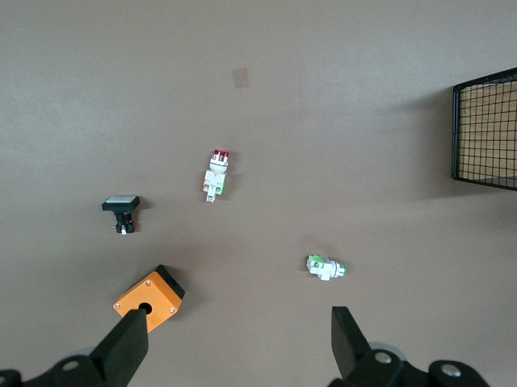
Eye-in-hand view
The gap between the jaw tips and the orange box located at 158,294 is about 375 millimeters.
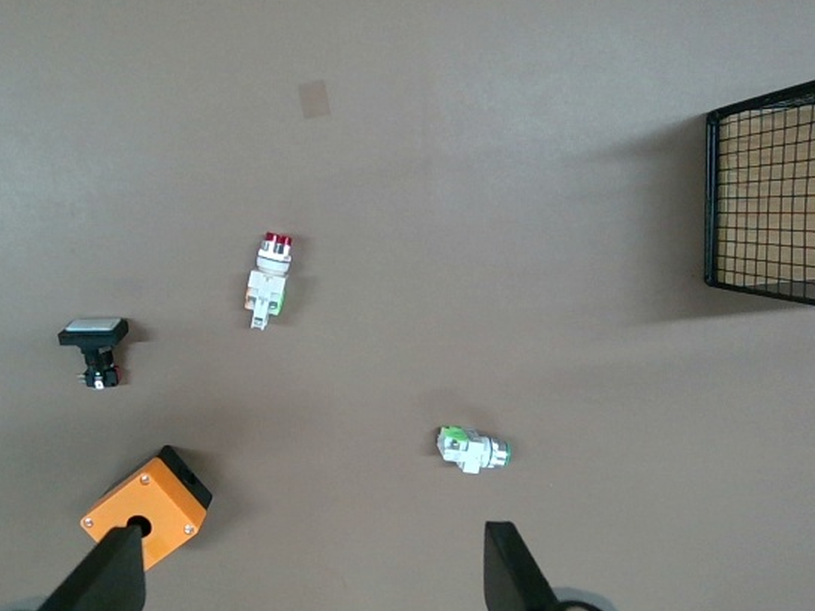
The gap between the jaw tips and the orange box located at 161,498 is about 375 millimeters.
